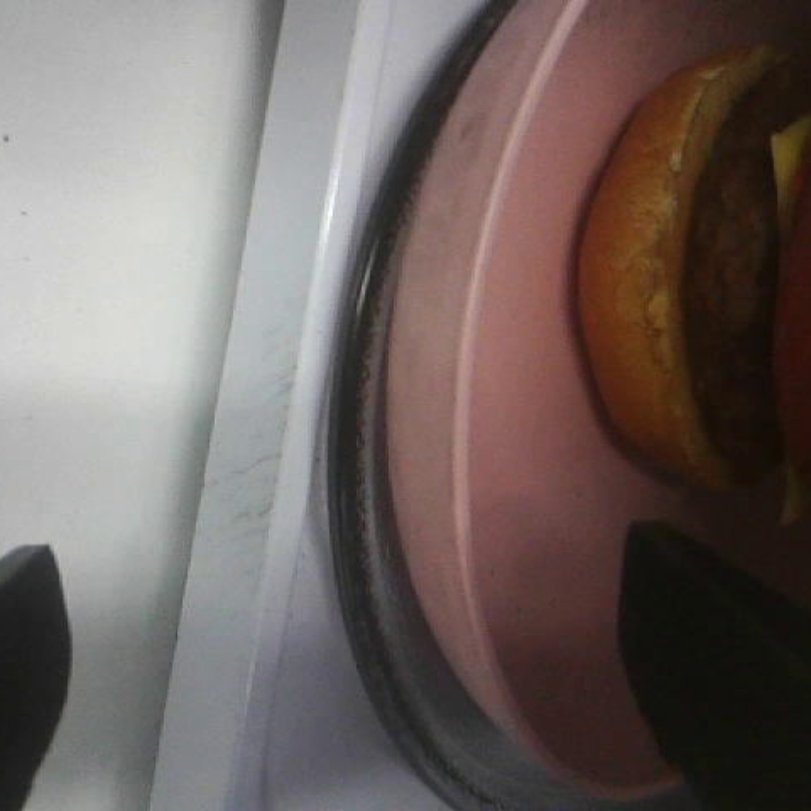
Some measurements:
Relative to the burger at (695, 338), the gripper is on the left.
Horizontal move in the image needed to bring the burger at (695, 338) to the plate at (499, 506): left.
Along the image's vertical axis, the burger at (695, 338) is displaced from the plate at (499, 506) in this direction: up.
